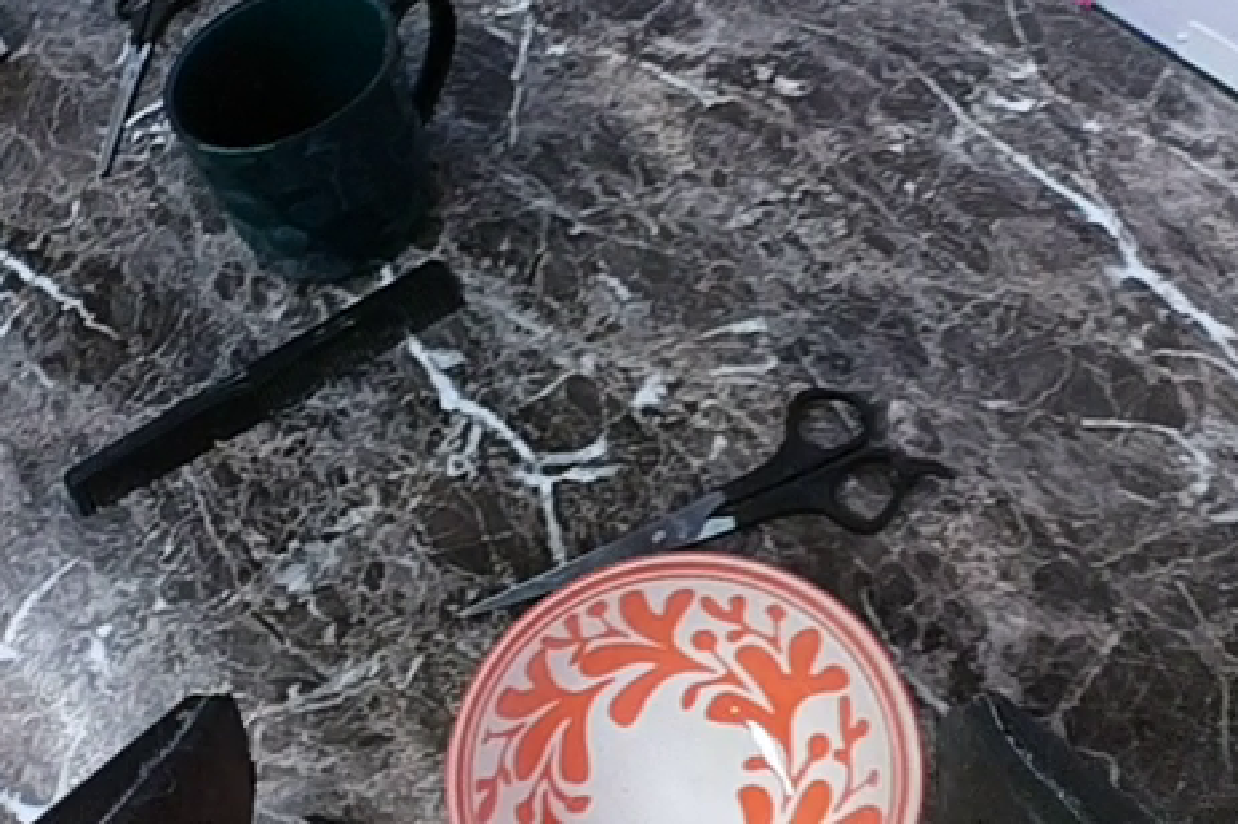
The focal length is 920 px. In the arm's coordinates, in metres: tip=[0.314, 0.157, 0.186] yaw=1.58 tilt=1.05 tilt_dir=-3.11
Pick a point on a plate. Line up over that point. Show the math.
Plate: pixel (688, 750)
Spot straight below the gripper: (621, 812)
Offset right in the picture ≈ 0.020 m
Offset up in the picture ≈ 0.018 m
Picture right, in the arm's axes = (cos(yaw), sin(yaw)) = (cos(1.58), sin(1.58)) = (-0.009, 1.000)
Picture up, in the arm's axes = (-sin(yaw), cos(yaw)) = (-1.000, -0.009)
Move = offset right * picture right + offset up * picture up = 0.020 * (-0.009, 1.000) + 0.018 * (-1.000, -0.009) = (-0.018, 0.020) m
Goal = tip + move = (0.314, 0.157) + (-0.018, 0.020) = (0.296, 0.177) m
Length of the move = sqrt((-0.018)^2 + 0.020^2) = 0.027 m
Lined up before the move (within 0.02 m)? 0.027 >= 0.02, so no
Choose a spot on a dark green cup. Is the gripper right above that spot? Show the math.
Dark green cup: pixel (290, 100)
Spot straight below the gripper: (621, 812)
Offset right in the picture ≈ -0.131 m
Offset up in the picture ≈ 0.261 m
Picture right, in the arm's axes = (cos(yaw), sin(yaw)) = (cos(1.58), sin(1.58)) = (-0.009, 1.000)
Picture up, in the arm's axes = (-sin(yaw), cos(yaw)) = (-1.000, -0.009)
Move = offset right * picture right + offset up * picture up = -0.131 * (-0.009, 1.000) + 0.261 * (-1.000, -0.009) = (-0.260, -0.133) m
Goal = tip + move = (0.314, 0.157) + (-0.260, -0.133) = (0.054, 0.024) m
Length of the move = sqrt((-0.260)^2 + (-0.133)^2) = 0.292 m
Lined up (within 0.02 m)? 0.292 >= 0.02, so no
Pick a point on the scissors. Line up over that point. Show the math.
Scissors: pixel (824, 469)
Spot straight below the gripper: (621, 812)
Offset right in the picture ≈ 0.069 m
Offset up in the picture ≈ 0.107 m
Picture right, in the arm's axes = (cos(yaw), sin(yaw)) = (cos(1.58), sin(1.58)) = (-0.009, 1.000)
Picture up, in the arm's axes = (-sin(yaw), cos(yaw)) = (-1.000, -0.009)
Move = offset right * picture right + offset up * picture up = 0.069 * (-0.009, 1.000) + 0.107 * (-1.000, -0.009) = (-0.108, 0.068) m
Goal = tip + move = (0.314, 0.157) + (-0.108, 0.068) = (0.206, 0.225) m
Length of the move = sqrt((-0.108)^2 + 0.068^2) = 0.128 m
Lined up before the move (within 0.02 m)? 0.128 >= 0.02, so no
